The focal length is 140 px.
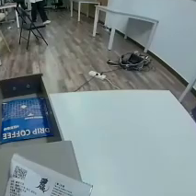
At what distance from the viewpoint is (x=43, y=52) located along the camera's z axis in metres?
2.507

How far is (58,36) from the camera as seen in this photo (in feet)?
11.260

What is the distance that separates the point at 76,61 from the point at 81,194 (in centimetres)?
238.9

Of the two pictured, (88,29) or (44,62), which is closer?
(44,62)

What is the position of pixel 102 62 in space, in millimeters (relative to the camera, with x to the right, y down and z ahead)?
(88, -608, 2497)

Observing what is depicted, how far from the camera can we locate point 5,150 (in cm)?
13.2

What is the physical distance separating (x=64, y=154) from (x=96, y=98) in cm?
22.8

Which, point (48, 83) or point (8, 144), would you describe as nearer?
point (8, 144)

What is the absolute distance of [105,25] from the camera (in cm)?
478.2

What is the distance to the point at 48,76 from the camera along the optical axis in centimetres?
185.9

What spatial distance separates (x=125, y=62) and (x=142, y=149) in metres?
2.341

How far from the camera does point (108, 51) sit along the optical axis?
296.1cm

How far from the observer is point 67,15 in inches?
250.82

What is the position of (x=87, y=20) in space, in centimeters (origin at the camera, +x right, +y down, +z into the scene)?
(-25.1, -306.6, 556.0)

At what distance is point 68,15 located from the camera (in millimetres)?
6376

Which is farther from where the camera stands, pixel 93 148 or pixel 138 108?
pixel 138 108

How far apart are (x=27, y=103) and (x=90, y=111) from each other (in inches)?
5.69

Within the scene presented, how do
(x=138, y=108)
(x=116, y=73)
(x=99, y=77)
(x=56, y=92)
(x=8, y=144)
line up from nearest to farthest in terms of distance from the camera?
1. (x=8, y=144)
2. (x=138, y=108)
3. (x=56, y=92)
4. (x=99, y=77)
5. (x=116, y=73)

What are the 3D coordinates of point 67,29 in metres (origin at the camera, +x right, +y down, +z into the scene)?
(-0.789, -2.091, 4.126)

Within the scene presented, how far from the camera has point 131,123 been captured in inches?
12.65

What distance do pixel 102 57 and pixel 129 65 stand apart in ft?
1.735

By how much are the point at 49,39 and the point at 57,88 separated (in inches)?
79.73

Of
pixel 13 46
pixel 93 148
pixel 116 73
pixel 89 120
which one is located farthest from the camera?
pixel 13 46
